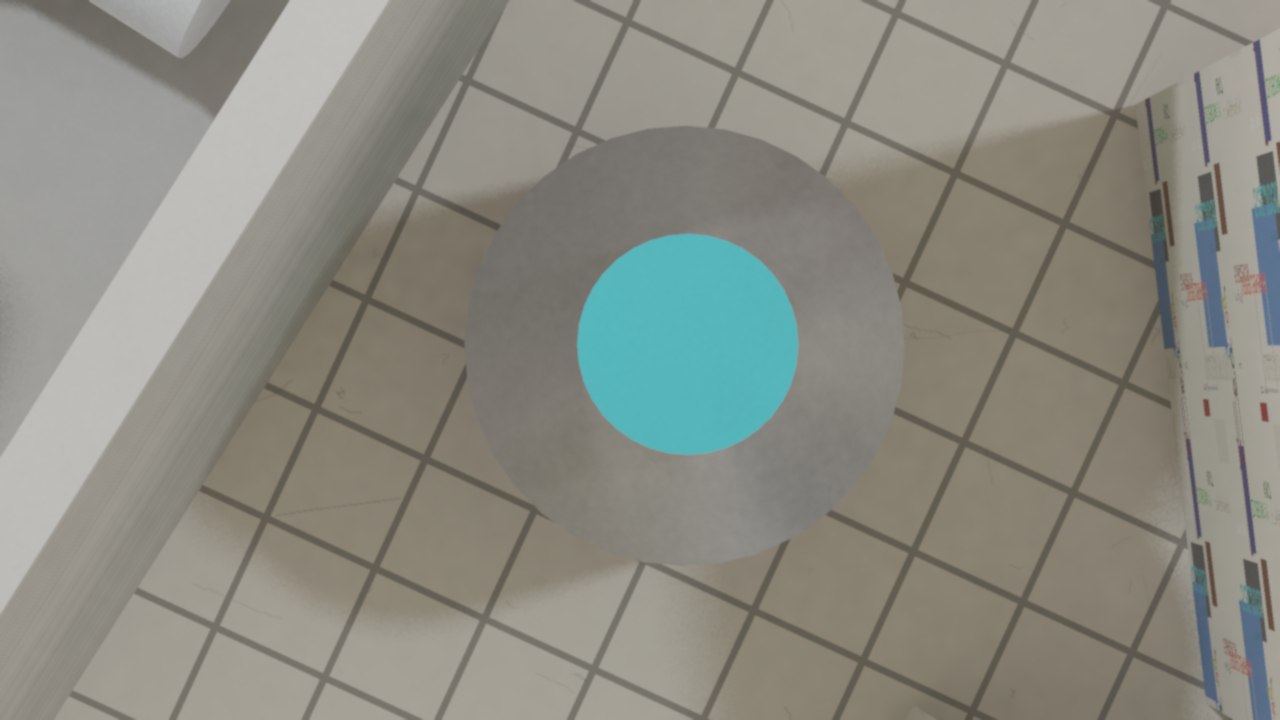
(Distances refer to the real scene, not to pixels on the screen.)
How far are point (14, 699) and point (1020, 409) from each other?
0.182 metres

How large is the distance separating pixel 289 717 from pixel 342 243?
83mm

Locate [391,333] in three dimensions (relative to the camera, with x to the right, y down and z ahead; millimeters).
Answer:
(-42, -4, 679)

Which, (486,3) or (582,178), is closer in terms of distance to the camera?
(582,178)

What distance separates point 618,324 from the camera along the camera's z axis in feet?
1.802

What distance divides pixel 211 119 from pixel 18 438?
0.573 feet

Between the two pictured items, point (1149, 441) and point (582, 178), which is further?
point (1149, 441)

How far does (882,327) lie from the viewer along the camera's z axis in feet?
1.917

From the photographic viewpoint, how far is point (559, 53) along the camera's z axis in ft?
2.227

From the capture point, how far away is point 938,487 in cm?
67.9

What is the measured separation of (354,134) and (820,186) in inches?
2.72

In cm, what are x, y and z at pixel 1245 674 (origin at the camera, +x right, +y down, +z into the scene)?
(9.4, 4.9, 62.7)

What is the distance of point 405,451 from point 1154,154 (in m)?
0.134

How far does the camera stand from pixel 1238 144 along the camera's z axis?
571 mm

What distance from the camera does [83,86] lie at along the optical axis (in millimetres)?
676

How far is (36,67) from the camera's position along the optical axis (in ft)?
2.217

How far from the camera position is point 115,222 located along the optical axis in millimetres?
676

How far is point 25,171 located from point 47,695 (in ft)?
0.303

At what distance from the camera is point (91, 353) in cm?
50.9

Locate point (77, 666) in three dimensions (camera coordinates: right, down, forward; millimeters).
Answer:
(-92, 50, 660)
